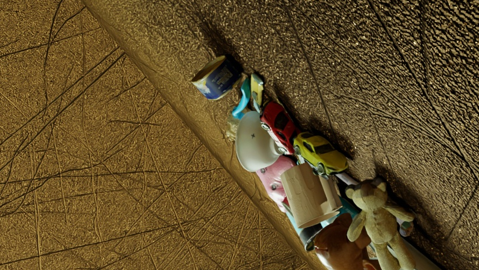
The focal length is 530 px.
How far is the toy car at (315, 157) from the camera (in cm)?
89.6
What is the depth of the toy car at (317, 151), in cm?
82.9
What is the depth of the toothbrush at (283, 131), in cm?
100.8
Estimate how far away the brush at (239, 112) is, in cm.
106.0
